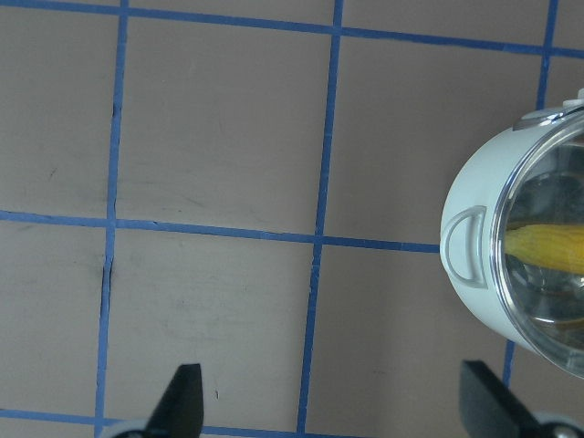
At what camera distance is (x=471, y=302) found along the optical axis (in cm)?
44.6

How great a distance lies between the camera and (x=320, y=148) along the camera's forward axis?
1.597 ft

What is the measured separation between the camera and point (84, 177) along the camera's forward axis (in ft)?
1.592

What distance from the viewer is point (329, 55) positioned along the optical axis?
0.480 m

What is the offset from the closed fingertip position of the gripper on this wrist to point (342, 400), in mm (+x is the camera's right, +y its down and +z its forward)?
(44, 159, 344)

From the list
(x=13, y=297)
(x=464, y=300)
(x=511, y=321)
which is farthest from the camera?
(x=13, y=297)

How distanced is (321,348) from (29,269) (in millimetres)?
354

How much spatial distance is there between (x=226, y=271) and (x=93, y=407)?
0.751 feet

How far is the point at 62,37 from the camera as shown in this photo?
1.557 ft

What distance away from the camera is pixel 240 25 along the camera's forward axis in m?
0.477

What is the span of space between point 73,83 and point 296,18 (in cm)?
26.3

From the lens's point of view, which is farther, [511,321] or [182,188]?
[182,188]

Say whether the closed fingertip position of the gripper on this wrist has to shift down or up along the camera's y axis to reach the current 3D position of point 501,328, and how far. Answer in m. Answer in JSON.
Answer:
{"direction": "down", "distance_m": 0.050}

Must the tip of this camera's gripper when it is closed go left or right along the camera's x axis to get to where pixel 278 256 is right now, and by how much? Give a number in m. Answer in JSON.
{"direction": "left", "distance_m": 0.032}

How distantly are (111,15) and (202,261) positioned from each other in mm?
296

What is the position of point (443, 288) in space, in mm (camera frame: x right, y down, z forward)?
(173, 83, 498)

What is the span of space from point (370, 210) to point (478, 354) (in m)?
0.216

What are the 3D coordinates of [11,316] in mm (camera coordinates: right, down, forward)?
(-334, 115, 493)

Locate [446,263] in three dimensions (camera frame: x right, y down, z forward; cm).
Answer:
(13.4, 4.0, 37.7)

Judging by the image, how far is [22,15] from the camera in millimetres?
472

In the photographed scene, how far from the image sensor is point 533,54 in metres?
0.483

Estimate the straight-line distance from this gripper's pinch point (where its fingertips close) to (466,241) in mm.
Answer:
284

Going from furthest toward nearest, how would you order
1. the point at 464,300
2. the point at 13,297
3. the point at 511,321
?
the point at 13,297 → the point at 464,300 → the point at 511,321

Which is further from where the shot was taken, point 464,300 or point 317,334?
point 317,334

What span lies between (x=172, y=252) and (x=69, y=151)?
164 millimetres

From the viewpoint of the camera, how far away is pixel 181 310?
496 millimetres
